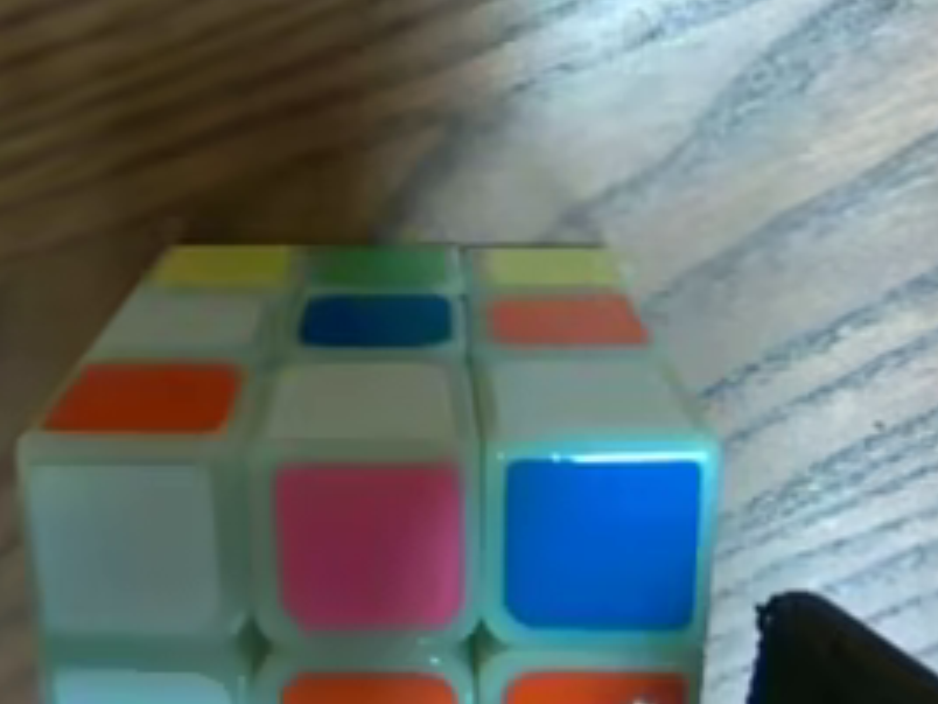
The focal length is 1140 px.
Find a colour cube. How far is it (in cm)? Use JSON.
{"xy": [372, 450], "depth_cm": 9.4}
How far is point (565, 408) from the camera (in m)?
0.10
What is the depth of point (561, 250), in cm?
14.1
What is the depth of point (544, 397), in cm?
10.1
